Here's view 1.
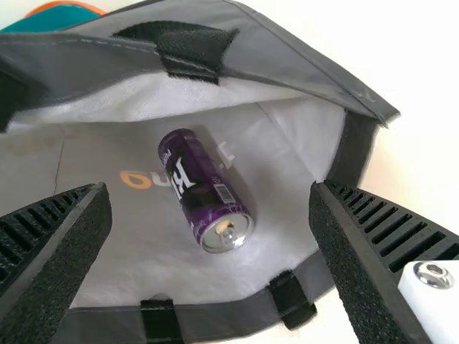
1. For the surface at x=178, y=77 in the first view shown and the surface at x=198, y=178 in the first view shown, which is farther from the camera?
The surface at x=198, y=178 in the first view shown is the farther one.
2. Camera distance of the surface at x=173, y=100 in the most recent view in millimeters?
Its depth is about 164mm.
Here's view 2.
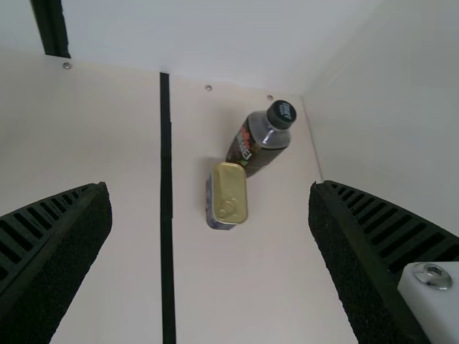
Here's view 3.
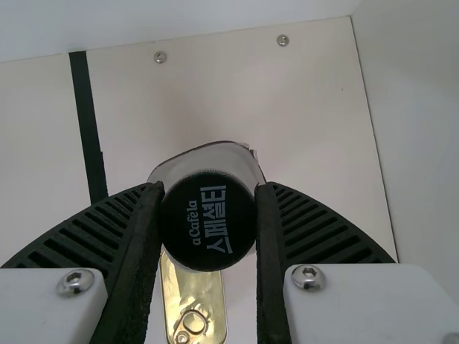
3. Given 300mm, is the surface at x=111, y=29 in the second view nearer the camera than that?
no
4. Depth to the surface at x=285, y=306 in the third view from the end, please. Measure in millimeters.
237mm from the camera.
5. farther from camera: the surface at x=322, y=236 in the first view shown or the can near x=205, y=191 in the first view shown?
The can near x=205, y=191 in the first view shown is further away.
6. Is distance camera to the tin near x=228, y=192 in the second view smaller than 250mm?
no
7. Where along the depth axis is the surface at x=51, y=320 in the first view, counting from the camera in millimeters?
74mm.
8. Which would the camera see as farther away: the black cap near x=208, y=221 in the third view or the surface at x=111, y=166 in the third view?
Farther: the surface at x=111, y=166 in the third view
